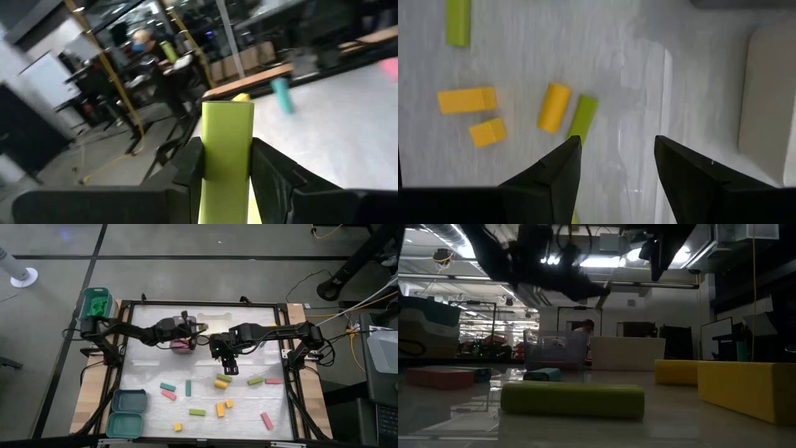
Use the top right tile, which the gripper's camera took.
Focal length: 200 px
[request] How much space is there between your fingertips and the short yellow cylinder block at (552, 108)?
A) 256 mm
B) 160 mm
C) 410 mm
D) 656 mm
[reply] B
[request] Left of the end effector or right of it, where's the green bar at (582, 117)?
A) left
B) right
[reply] A
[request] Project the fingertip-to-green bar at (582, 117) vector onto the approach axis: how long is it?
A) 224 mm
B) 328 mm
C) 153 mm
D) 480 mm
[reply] C
